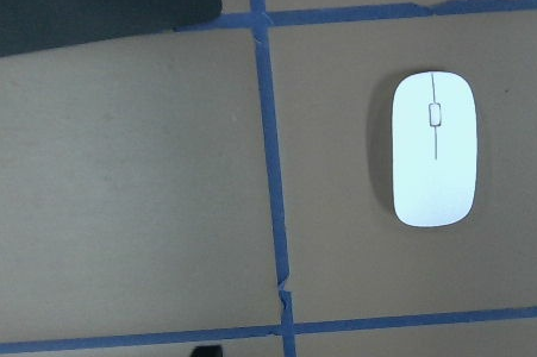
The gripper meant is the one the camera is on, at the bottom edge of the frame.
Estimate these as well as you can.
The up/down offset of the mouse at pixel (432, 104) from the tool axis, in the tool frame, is 2.7 inches up.
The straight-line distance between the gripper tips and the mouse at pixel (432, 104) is 8.8 inches.
